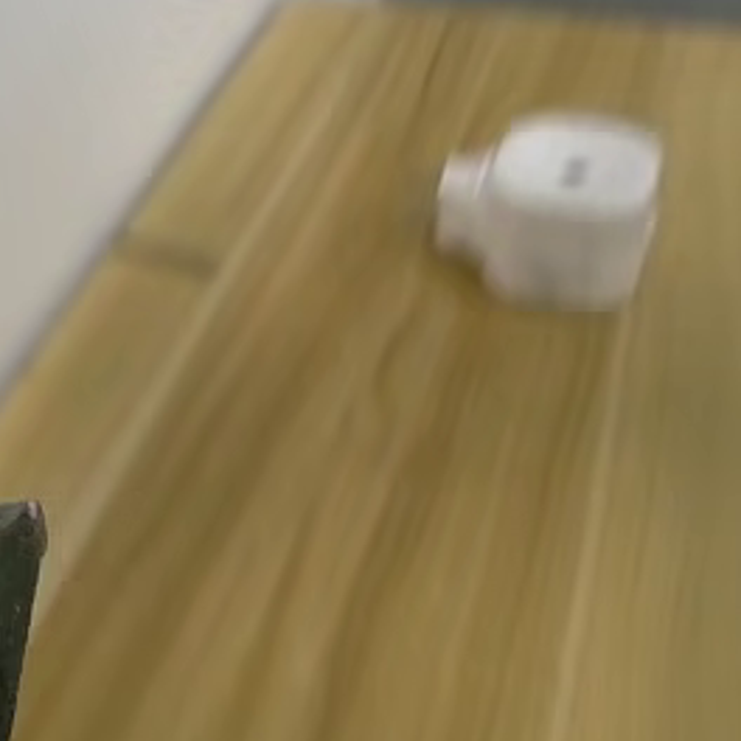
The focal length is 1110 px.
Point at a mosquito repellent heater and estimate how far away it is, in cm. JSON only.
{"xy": [554, 206], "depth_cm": 37.8}
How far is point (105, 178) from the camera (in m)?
0.420
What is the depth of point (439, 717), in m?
0.275
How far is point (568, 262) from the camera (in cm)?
38.3
